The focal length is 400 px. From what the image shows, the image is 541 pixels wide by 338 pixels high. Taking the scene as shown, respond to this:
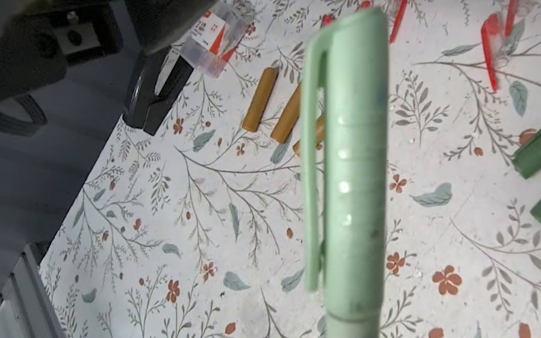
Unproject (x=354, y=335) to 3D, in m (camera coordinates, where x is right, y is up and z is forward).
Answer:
(0.017, -0.031, 0.080)

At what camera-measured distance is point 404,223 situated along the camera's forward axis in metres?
0.256

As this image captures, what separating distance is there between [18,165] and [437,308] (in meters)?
0.550

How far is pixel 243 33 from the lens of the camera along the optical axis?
0.434m

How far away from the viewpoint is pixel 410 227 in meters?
0.252

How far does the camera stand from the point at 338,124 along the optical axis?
7.4cm

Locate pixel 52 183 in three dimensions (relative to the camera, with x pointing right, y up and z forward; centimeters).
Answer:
(-28.0, -1.5, 61.9)

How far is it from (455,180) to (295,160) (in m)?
0.138

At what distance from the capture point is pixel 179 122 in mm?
470

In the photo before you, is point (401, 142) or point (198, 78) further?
point (198, 78)

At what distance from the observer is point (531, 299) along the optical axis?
19.4 cm

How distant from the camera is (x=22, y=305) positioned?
58.2cm

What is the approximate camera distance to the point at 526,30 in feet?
0.755

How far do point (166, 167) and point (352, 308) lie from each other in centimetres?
40.1

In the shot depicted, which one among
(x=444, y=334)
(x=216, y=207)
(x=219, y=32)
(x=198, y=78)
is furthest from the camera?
(x=198, y=78)

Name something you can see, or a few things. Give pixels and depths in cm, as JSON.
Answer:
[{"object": "pale-green pen", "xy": [355, 171], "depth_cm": 7.4}]

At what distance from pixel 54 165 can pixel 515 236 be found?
0.579m

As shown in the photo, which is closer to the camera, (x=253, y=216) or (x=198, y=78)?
(x=253, y=216)
